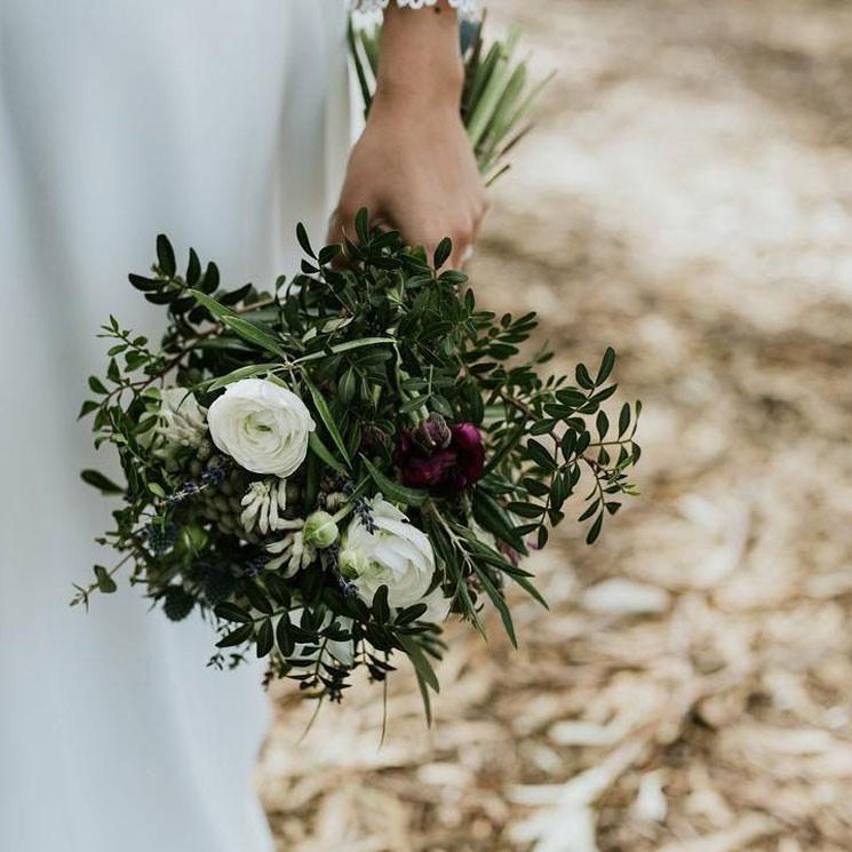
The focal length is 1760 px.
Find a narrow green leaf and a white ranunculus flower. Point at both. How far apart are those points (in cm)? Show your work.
Narrow green leaf: pixel (328, 420), depth: about 86.2 cm
White ranunculus flower: pixel (388, 557), depth: about 85.8 cm
Gap in the image plane: about 7.3 cm
Depth gap = 86.2 - 85.8 = 0.4 cm
Distance = sqrt(gap in the image plane^2 + depth gap^2) = sqrt(7.3^2 + 0.4^2) = 7.3 cm
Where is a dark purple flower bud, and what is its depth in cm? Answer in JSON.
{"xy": [443, 461], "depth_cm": 90.0}
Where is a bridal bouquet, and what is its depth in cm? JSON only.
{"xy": [344, 459], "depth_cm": 87.0}
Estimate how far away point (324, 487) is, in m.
0.90
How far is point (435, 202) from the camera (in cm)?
97.9
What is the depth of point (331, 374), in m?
0.88
